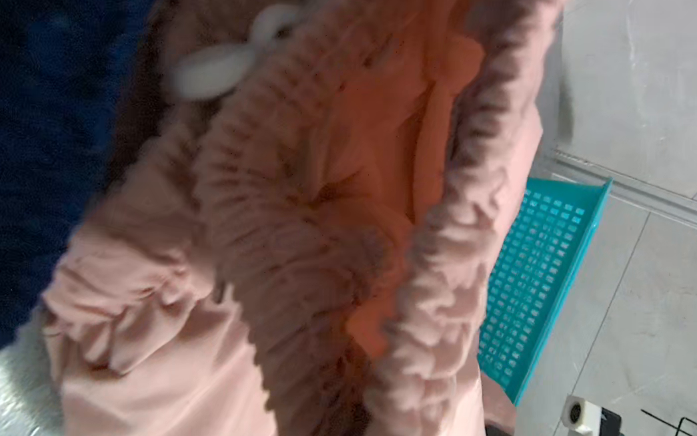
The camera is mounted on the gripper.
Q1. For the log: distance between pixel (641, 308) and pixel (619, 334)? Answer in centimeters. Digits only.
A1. 5.8

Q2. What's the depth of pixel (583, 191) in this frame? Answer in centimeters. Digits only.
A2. 54.9

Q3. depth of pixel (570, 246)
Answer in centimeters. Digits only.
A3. 56.5

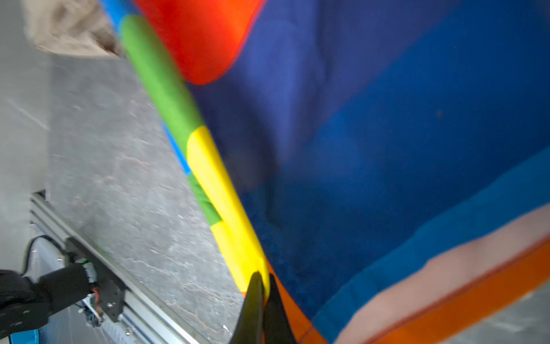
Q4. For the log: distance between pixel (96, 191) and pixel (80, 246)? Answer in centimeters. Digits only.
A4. 12.1

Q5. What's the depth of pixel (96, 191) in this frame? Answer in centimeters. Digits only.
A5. 35.4

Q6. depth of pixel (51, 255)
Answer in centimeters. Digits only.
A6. 42.1

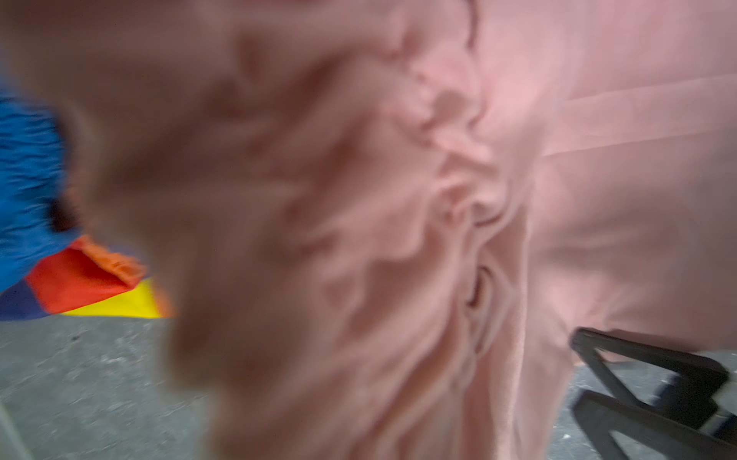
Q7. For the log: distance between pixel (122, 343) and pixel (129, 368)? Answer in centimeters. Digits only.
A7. 2.5

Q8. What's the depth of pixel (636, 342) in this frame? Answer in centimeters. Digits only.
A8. 18.0

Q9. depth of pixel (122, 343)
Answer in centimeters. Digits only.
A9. 22.5

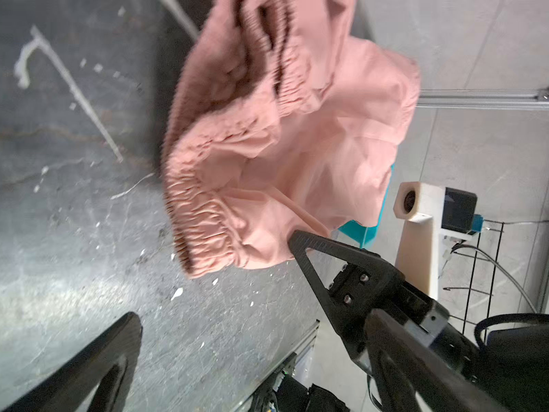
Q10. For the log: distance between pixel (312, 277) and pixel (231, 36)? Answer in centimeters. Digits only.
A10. 17.6

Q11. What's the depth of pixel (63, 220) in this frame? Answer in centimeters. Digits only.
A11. 12.2

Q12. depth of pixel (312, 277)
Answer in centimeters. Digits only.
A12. 19.2

